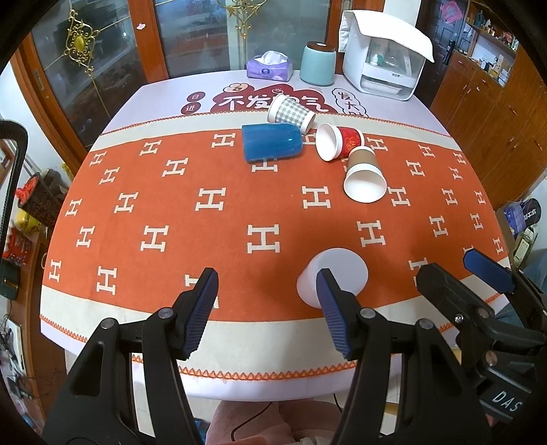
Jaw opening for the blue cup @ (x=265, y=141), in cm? 6.4 centimeters
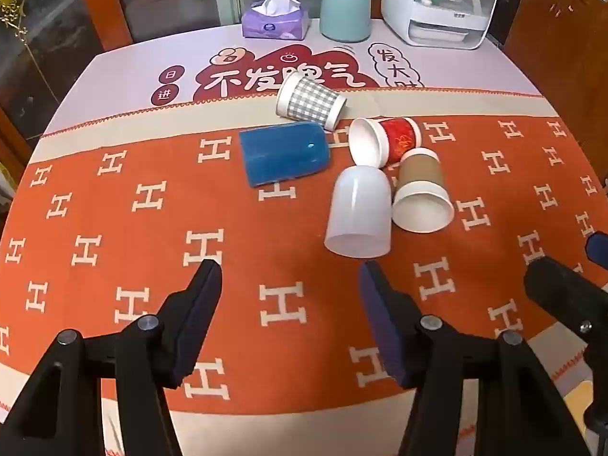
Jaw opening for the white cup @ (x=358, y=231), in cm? 6.6 centimeters
